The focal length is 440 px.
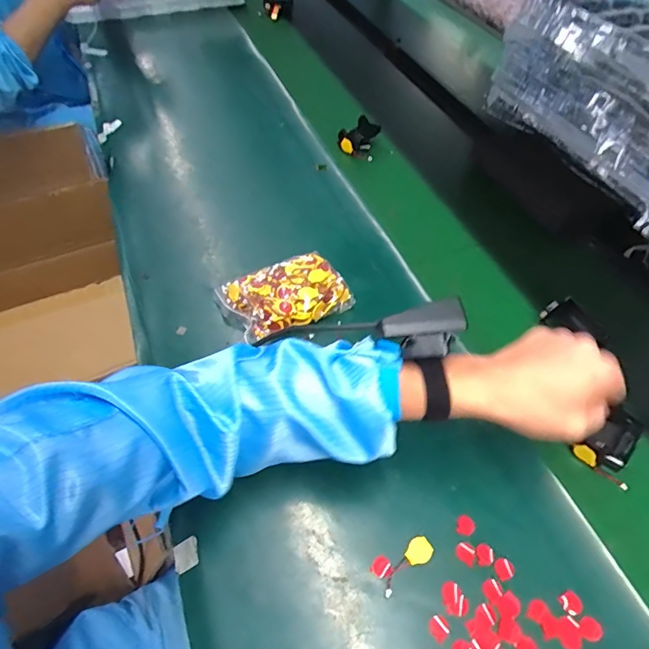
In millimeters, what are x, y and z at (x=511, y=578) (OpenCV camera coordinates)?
(162, 220, 382)

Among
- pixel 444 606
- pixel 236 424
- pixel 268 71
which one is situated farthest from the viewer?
pixel 268 71

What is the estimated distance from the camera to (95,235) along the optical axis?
86.8 cm

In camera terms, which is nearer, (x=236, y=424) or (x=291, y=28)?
(x=236, y=424)

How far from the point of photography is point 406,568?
0.383 metres

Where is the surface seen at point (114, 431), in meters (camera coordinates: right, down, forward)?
(-0.133, 0.068, 0.278)

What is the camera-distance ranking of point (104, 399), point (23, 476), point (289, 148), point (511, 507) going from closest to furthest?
point (23, 476), point (104, 399), point (511, 507), point (289, 148)

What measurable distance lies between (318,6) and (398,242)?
29.78 inches

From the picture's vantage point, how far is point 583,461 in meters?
0.450

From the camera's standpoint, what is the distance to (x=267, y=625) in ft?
1.166

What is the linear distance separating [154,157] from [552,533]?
733mm

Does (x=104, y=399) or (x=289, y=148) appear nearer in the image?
(x=104, y=399)

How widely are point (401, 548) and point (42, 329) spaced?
649mm

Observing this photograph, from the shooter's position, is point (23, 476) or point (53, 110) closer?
point (23, 476)

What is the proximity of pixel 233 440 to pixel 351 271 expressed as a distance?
0.303 metres

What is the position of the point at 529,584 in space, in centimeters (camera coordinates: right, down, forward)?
(17.7, 22.4, 38.0)

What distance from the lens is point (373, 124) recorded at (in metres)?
0.754

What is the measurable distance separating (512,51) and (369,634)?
34.64 inches

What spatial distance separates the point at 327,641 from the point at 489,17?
132.5 cm

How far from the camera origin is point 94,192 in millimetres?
749

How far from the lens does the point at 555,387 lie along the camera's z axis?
0.336 m

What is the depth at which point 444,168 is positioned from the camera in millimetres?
1130

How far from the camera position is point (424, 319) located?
0.347 meters
